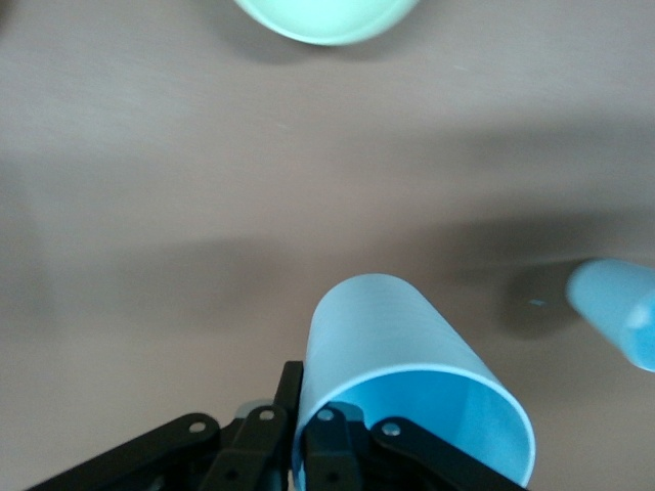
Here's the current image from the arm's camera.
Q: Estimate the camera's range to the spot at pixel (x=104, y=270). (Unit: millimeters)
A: 331 mm
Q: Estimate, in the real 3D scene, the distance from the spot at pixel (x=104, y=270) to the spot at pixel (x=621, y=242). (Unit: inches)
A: 18.1 in
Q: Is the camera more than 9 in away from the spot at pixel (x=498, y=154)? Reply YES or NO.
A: YES
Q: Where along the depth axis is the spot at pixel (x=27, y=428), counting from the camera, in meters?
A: 0.372 m
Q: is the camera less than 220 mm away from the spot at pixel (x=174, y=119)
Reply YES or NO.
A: NO
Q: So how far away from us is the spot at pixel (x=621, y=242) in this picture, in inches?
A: 14.2 in
